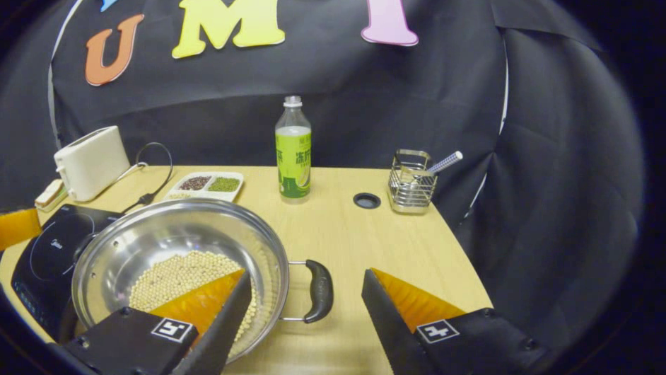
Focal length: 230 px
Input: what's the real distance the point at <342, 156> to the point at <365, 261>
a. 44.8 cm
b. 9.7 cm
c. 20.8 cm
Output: a
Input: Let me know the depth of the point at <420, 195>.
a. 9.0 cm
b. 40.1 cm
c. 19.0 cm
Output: b
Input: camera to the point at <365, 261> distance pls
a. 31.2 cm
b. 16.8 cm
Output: a
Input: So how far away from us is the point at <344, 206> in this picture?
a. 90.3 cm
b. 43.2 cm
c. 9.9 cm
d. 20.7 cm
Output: b
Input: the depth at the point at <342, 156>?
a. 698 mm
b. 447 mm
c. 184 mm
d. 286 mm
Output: a
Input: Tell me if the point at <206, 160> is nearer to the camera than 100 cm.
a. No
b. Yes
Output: b
